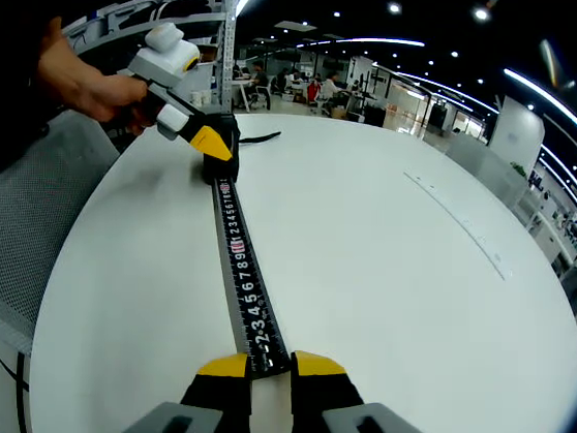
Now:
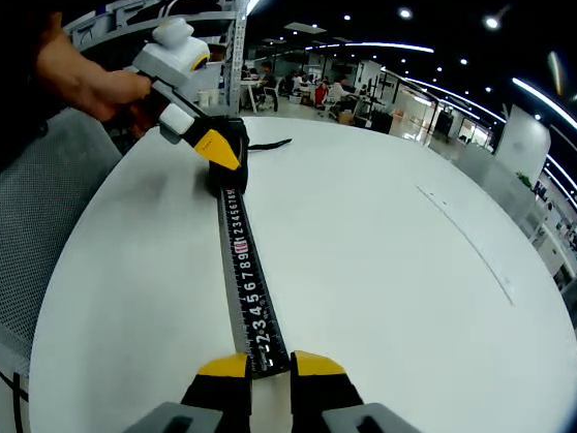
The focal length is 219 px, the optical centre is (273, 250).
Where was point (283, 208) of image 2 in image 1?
[272, 192]
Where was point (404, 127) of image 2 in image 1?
[398, 122]
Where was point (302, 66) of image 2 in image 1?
[294, 64]
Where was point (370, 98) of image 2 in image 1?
[362, 93]
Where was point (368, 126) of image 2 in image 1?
[361, 121]
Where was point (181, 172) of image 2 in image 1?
[177, 165]
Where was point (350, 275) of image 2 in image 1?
[334, 247]
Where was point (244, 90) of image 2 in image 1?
[236, 90]
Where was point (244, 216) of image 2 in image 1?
[235, 198]
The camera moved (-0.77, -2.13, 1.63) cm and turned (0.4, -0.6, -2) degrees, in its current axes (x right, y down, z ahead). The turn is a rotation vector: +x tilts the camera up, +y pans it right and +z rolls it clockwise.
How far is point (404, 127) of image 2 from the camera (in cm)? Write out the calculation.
Match in image 1: (398, 122)
Lens distortion: too large to triangulate
Estimated depth ≈ 399.7 cm
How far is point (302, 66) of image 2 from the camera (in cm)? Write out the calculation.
Match in image 1: (294, 64)
Lens distortion: too large to triangulate
Estimated depth ≈ 401.3 cm
